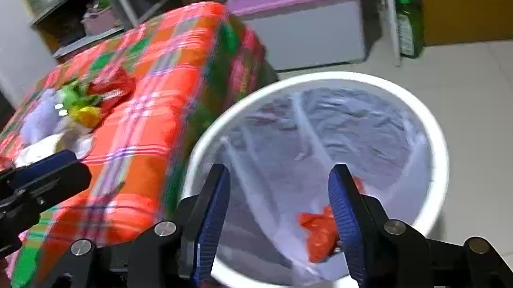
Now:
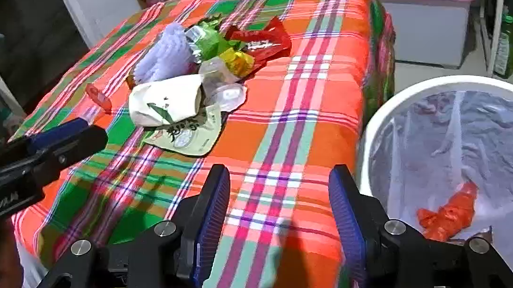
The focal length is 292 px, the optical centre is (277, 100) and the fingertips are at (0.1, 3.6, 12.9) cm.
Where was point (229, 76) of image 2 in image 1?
[83, 128]
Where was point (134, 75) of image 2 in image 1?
[23, 140]
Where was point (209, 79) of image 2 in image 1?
[71, 134]
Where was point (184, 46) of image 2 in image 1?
[52, 109]
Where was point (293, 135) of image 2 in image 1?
[116, 170]
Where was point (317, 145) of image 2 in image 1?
[131, 176]
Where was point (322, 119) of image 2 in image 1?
[138, 152]
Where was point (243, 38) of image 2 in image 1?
[98, 91]
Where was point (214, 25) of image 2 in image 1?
[73, 86]
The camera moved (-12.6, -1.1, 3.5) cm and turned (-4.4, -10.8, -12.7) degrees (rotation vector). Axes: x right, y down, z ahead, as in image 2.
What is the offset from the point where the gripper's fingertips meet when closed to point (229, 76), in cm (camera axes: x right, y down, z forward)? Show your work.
Same point in image 1: (83, 128)
Lens distortion: too large to triangulate
Depth ≈ 29.1 cm
Right of the camera = (x - centre x) * depth / focal length = (229 - 277) * 29.1 / 292 = -4.8 cm
Down from the camera = (y - centre y) * depth / focal length = (76 - 100) * 29.1 / 292 = -2.4 cm
From the fingertips = (right, down, depth) - fingertips = (-4.8, -2.4, 29.1) - (0.1, 3.6, 12.9) = (-4.9, -6.0, 16.2) cm
Would the fingertips close on that exact spot? no
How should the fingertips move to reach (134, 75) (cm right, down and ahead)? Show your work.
Same point in image 1: (23, 140)
Lens distortion: too large to triangulate
Depth ≈ 30.5 cm
Right of the camera ≈ -16.3 cm
Down from the camera ≈ -2.9 cm
From the fingertips = (right, down, depth) - fingertips = (-16.3, -2.9, 30.5) - (0.1, 3.6, 12.9) = (-16.4, -6.5, 17.6) cm
Would the fingertips close on that exact spot? no
